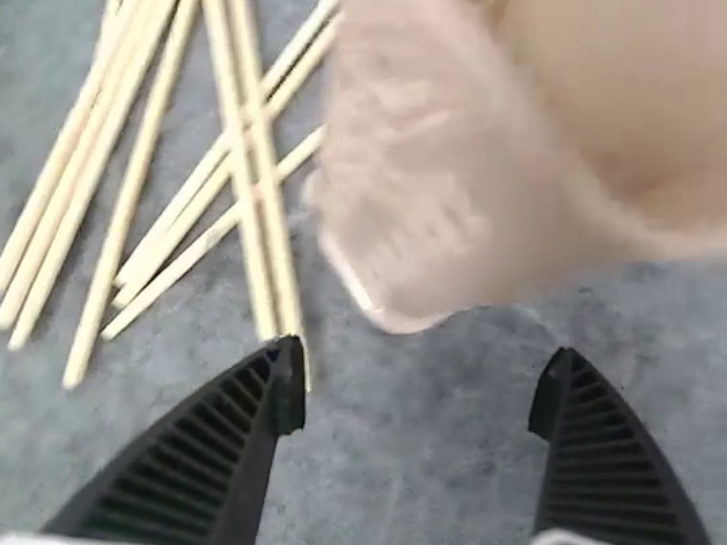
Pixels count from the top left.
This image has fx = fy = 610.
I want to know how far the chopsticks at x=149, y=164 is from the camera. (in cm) Close to 22.9 centimetres.
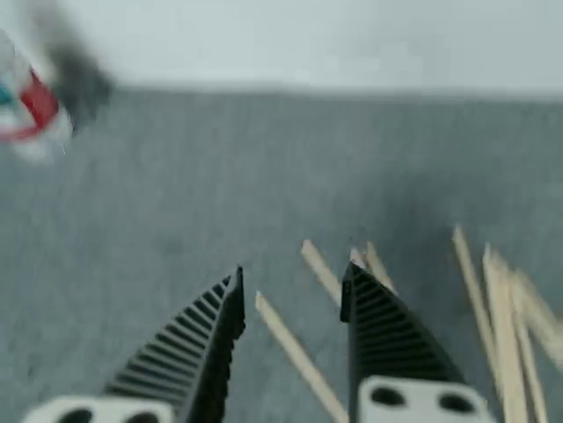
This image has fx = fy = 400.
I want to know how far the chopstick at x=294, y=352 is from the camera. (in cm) Close to 31.9 centimetres.
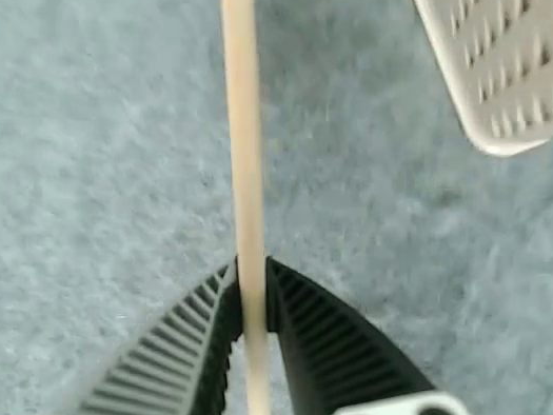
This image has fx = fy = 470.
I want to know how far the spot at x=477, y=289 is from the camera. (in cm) Close to 22.9 centimetres.
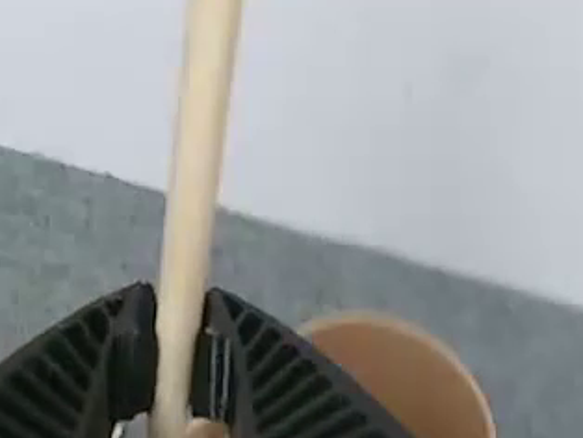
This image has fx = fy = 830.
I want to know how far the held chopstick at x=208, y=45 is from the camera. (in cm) Close to 11.3 centimetres.
